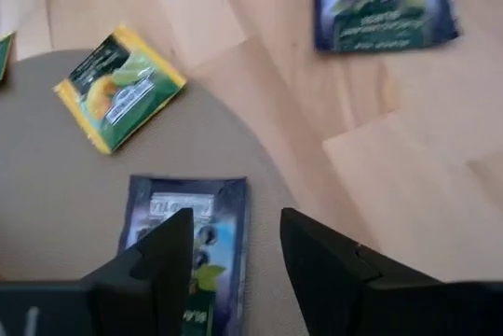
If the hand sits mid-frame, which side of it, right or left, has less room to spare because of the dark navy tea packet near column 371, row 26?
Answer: right
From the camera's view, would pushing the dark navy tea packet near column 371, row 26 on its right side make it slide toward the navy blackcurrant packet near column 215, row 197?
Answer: yes
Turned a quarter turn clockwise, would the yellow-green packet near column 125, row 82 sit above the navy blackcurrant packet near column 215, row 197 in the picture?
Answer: yes
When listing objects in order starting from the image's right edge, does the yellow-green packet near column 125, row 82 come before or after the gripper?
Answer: after
